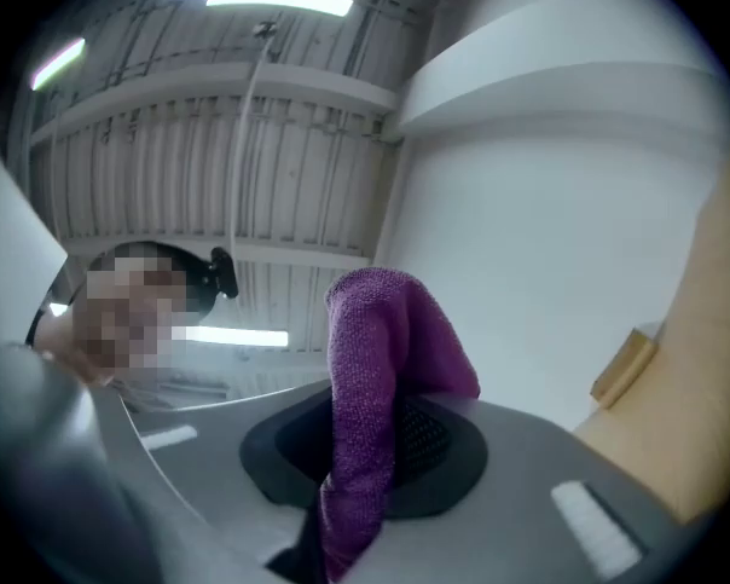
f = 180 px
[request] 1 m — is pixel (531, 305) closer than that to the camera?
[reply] yep
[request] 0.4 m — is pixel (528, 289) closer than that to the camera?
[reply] nope
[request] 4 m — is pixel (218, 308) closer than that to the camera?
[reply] yep
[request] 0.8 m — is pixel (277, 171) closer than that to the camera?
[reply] nope
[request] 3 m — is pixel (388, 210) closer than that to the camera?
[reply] yep
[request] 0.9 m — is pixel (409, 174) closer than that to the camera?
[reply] nope
